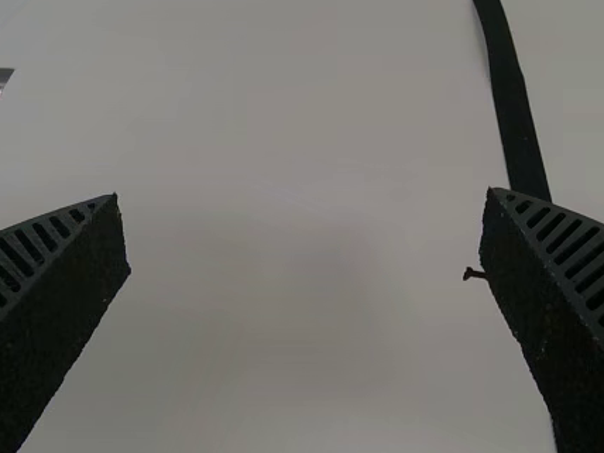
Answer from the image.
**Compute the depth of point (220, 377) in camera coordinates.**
Roughly 11.2 inches

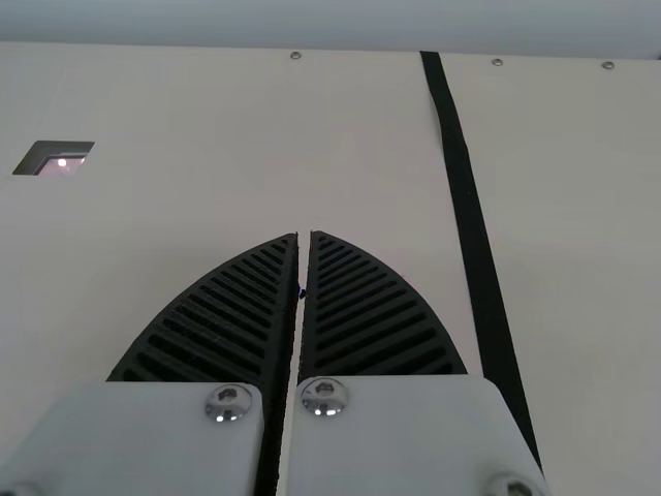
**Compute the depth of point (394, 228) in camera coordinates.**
Roughly 13.9 inches

